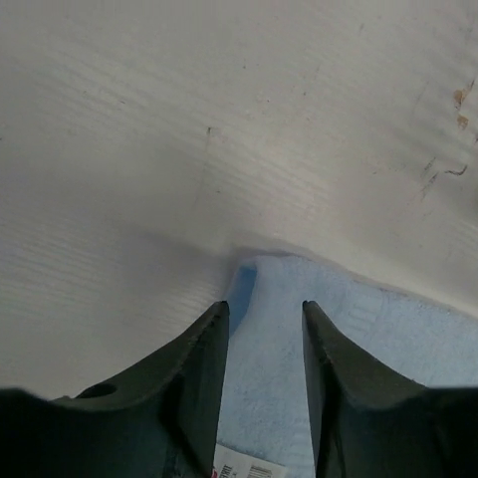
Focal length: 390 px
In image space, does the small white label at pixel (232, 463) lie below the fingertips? yes
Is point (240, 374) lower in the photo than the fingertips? yes
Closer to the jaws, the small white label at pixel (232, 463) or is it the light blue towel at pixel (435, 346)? small white label
